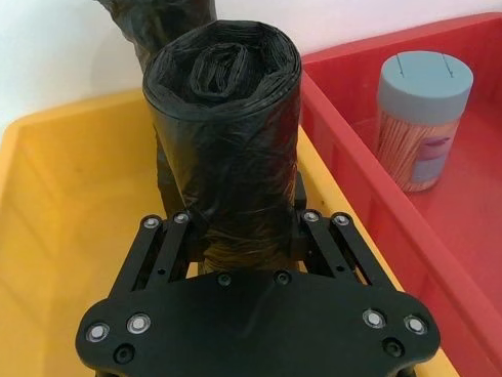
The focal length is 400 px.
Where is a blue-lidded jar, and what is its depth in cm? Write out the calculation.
Position in the image: (421, 138)
Endpoints: (379, 109), (455, 132)
Apparent size = sqrt((455 - 379)^2 + (132 - 109)^2) = 79 px
Actual size ≈ 4.5 cm
Distance from the camera = focal length * actual size / apparent size = 400 * 4.5 / 79 = 22.8 cm
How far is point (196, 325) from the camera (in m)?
0.103
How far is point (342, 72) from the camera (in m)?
0.284
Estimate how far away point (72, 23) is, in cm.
23.7
